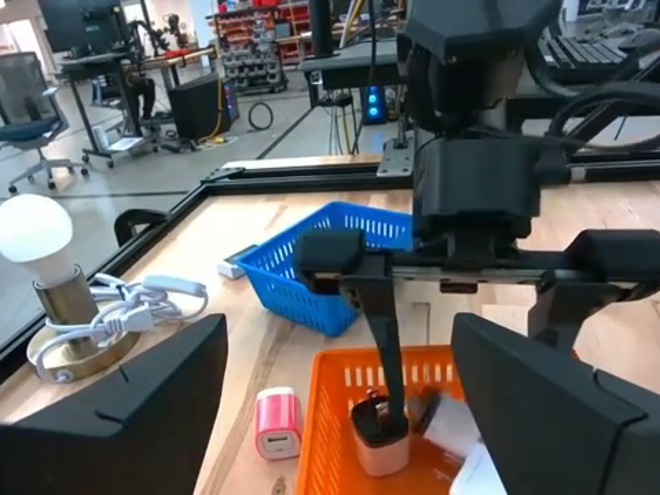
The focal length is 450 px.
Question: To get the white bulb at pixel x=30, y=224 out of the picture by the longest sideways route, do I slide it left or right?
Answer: Right.

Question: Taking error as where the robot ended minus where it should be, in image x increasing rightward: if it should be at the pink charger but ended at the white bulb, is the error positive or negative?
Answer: Negative.

